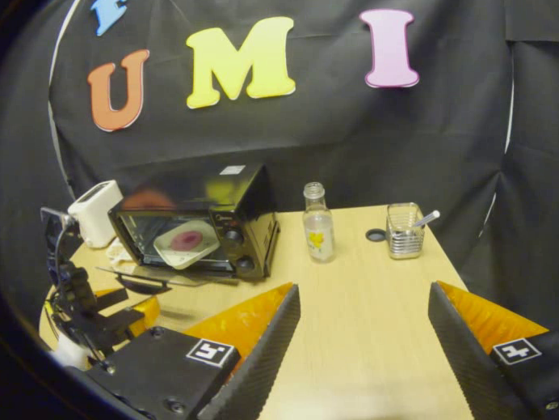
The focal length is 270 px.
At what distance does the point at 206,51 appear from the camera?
2.203 ft

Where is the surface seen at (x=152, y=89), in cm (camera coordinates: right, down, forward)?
(-47.5, -42.8, 71.6)

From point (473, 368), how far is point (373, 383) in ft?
1.004

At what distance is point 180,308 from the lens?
1.544 ft

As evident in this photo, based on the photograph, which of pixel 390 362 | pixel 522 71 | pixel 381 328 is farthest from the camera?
pixel 522 71

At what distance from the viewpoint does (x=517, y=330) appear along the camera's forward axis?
60mm

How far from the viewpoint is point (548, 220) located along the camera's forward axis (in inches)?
18.05

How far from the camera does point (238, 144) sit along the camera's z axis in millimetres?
819

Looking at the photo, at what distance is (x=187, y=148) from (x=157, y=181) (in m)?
0.250

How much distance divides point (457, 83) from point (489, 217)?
2.049 feet

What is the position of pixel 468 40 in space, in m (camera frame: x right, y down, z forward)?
(0.558, -0.635, 0.492)

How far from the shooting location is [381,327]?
1.186 feet

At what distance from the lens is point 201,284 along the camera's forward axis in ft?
1.741

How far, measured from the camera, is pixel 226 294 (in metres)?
0.498

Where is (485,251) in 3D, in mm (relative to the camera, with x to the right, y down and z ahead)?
(841, 226, 826)

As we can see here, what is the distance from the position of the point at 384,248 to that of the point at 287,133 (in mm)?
486

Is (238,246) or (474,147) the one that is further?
(474,147)

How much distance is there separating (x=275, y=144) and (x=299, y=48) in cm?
35.1

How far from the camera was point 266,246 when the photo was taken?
54.5 centimetres

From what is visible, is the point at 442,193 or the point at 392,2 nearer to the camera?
the point at 392,2

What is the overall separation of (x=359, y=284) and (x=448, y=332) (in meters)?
0.393

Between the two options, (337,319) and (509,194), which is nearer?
(337,319)

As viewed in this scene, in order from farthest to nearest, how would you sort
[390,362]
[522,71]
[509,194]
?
[509,194], [522,71], [390,362]
